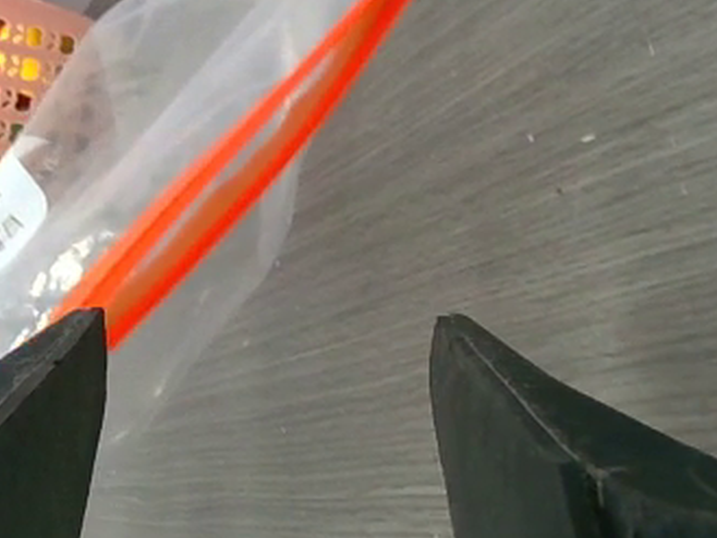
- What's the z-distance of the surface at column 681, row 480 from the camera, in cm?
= 7.9
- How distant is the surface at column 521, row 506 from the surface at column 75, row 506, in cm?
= 6.5
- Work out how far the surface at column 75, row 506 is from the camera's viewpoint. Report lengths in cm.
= 12.4
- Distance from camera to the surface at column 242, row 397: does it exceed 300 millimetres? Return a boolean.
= True
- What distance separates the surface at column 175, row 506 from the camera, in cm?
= 43.2
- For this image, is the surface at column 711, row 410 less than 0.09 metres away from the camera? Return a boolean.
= False
